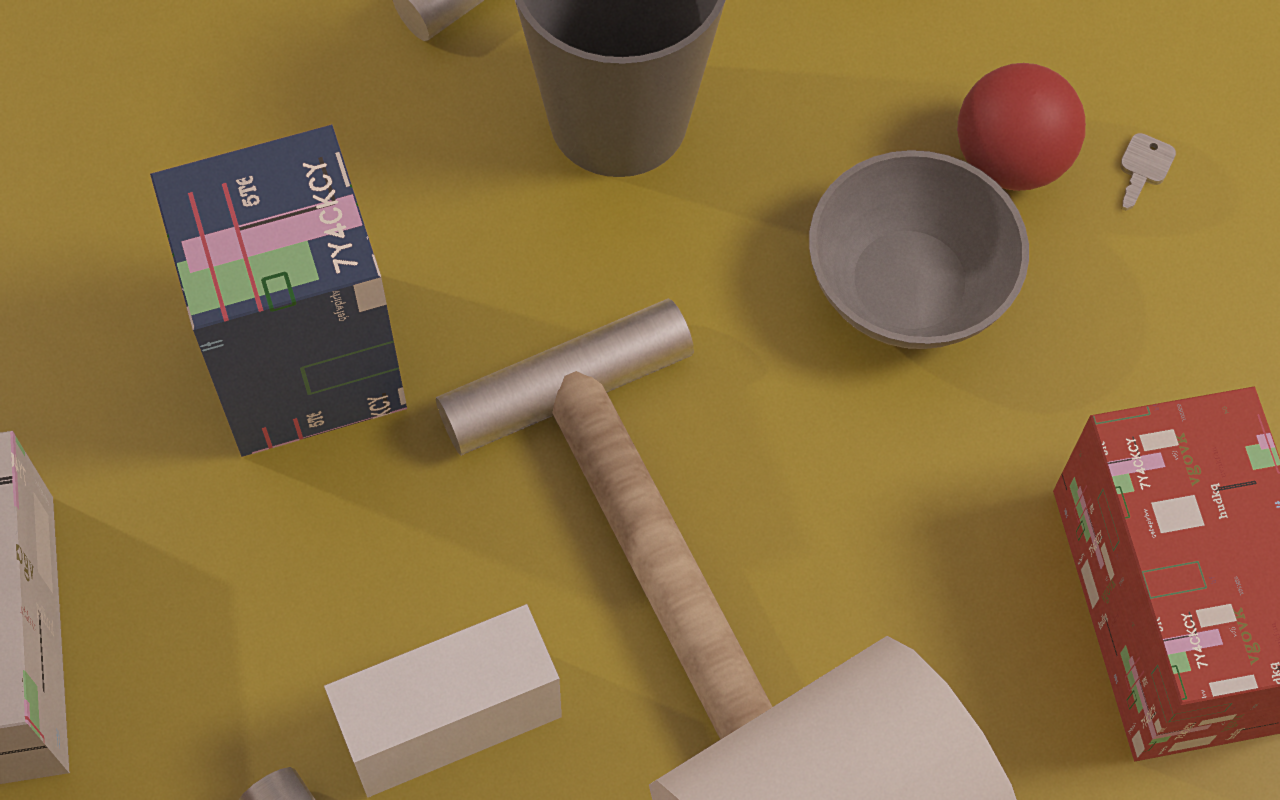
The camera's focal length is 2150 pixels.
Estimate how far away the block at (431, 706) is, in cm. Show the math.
Real size: about 8.4 cm
Edges: (346, 741), (550, 658)
Size in the image = sqrt((550 - 346)^2 + (741 - 658)^2) = 220 px
Distance = focal length * real size / size in the image = 2150 * 8.4 / 220 = 82.1 cm
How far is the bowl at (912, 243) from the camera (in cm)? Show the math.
Real size: about 9.3 cm
Edges: (843, 173), (992, 323)
Size in the image = sqrt((992 - 843)^2 + (323 - 173)^2) = 211 px
Distance = focal length * real size / size in the image = 2150 * 9.3 / 211 = 94.8 cm
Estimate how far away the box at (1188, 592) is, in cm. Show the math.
Real size: about 13.9 cm
Edges: (1152, 404), (1218, 745)
Size in the image = sqrt((1218 - 1152)^2 + (745 - 404)^2) = 347 px
Distance = focal length * real size / size in the image = 2150 * 13.9 / 347 = 86.1 cm
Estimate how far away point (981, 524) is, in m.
0.915
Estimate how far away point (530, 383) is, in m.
0.910
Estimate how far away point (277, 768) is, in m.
0.866
